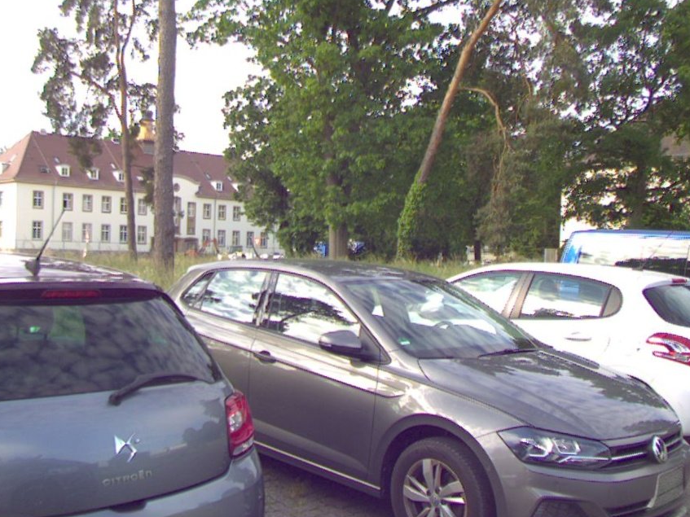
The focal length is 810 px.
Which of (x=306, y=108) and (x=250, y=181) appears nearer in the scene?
(x=306, y=108)

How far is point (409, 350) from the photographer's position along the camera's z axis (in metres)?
4.62

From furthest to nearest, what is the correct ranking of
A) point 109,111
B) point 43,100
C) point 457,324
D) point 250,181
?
point 250,181, point 109,111, point 43,100, point 457,324

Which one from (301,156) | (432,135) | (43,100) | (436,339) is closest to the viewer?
(436,339)

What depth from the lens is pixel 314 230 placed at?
70167 millimetres

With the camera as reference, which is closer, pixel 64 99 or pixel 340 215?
pixel 340 215

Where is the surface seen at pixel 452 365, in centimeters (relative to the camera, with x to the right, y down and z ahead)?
(56, 55, 442)

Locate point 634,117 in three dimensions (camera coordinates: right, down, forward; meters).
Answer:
(17.02, -8.10, 50.99)

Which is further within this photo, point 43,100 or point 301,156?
point 43,100

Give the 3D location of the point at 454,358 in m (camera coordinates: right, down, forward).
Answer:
(0.58, 0.52, 4.49)

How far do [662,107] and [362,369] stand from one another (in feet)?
175

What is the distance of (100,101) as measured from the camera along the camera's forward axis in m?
52.0

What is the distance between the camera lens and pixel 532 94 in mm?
40944

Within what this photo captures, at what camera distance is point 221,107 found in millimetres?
72051

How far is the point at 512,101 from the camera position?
138ft

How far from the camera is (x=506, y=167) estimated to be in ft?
129

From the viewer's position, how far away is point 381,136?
40941 mm

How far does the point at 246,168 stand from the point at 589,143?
100 ft

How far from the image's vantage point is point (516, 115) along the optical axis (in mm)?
42001

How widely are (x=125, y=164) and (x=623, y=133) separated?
29.2 m

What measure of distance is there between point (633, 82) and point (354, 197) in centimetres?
1901

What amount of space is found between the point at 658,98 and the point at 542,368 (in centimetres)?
5229

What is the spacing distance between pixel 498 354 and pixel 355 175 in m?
40.2
